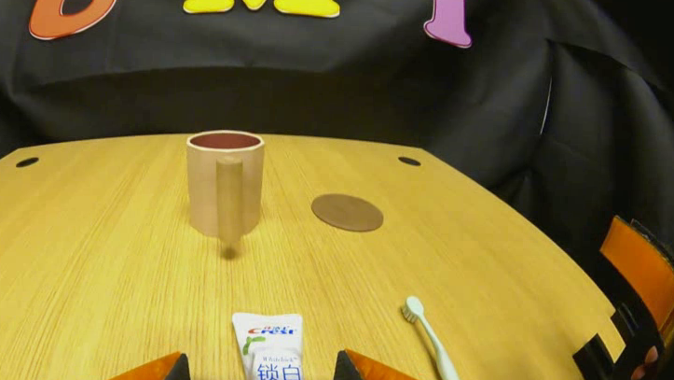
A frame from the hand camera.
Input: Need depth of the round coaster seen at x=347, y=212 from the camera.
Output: 0.368 meters
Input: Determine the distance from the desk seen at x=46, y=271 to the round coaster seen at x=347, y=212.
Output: 0.339 meters
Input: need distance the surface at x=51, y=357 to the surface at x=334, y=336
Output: 0.204 meters
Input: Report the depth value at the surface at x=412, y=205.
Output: 0.443 meters
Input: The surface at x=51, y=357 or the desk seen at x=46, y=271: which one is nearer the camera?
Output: the surface at x=51, y=357
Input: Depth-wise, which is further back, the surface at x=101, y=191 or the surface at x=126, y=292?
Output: the surface at x=101, y=191
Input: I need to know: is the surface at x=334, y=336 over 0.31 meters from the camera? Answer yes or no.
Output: no
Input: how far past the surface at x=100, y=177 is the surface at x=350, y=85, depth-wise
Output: 0.349 meters
